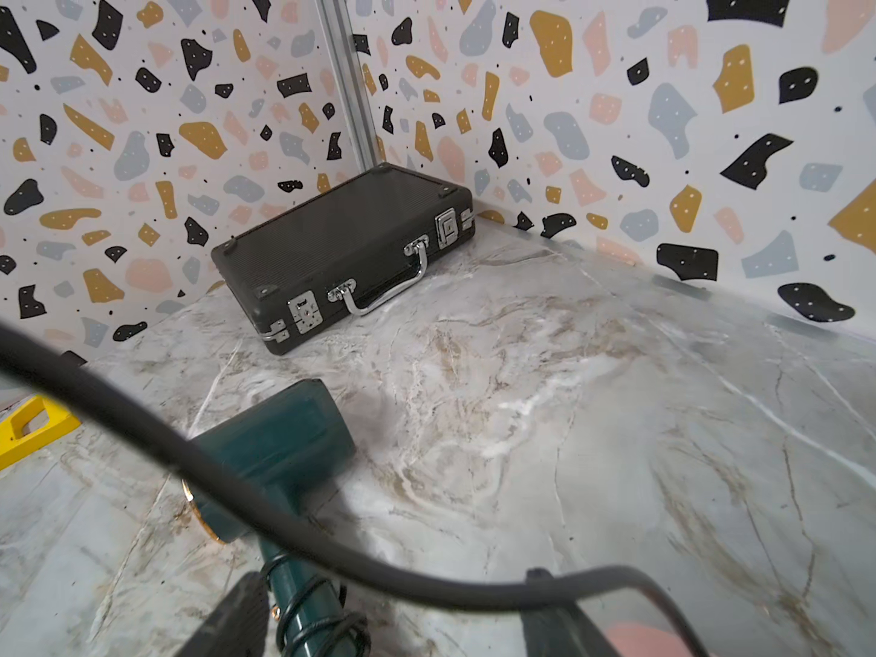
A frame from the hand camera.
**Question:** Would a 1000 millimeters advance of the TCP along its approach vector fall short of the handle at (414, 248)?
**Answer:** No.

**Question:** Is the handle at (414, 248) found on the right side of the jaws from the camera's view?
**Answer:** Yes.

